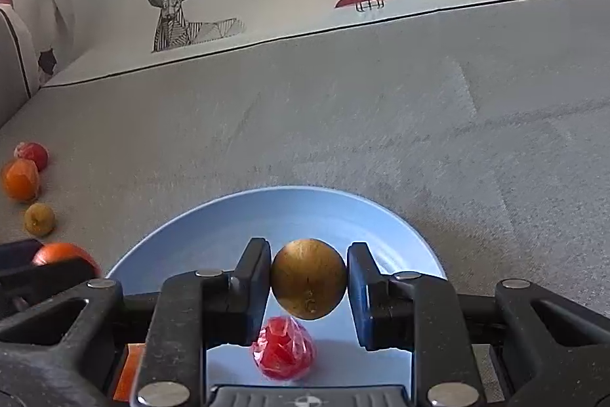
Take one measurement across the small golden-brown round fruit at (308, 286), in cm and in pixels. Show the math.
Actual size ~ 2.2 cm
Endpoints: (308, 239), (308, 320)
Apparent size = 320 - 239 = 81 px
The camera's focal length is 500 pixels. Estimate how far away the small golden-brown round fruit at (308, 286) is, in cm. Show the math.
Depth = focal length * actual size / apparent size = 500 * 2.2 / 81 = 13.6 cm
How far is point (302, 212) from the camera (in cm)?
29.4
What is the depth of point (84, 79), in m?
0.58
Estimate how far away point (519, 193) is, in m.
0.29
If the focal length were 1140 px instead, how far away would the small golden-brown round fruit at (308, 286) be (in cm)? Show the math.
Depth = focal length * actual size / apparent size = 1140 * 2.2 / 81 = 31.0 cm
